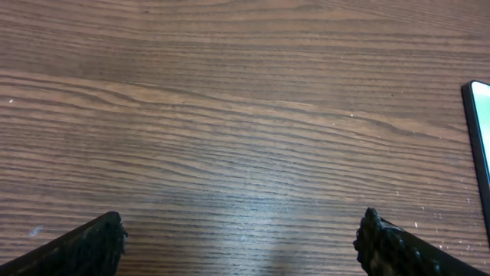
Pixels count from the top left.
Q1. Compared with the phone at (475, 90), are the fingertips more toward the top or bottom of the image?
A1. The fingertips are nearer the bottom of the image than the phone at (475, 90).

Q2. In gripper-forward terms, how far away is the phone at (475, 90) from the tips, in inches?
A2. 5.8 inches.

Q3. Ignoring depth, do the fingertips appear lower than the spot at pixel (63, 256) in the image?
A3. No.

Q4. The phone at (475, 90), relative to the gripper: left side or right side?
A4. The phone at (475, 90)? right.

